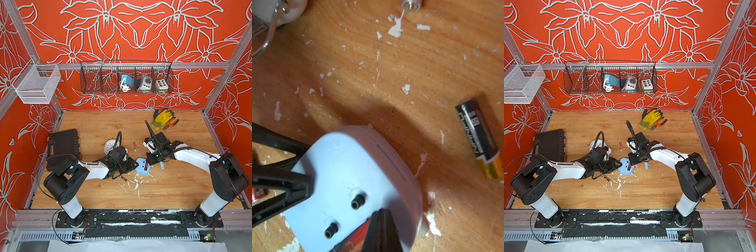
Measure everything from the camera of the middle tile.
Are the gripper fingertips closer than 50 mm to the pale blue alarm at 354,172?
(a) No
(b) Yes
b
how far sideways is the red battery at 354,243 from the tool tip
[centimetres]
left: 1.8 cm
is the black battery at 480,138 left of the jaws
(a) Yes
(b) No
b
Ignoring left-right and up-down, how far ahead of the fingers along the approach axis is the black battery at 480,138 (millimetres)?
27 mm
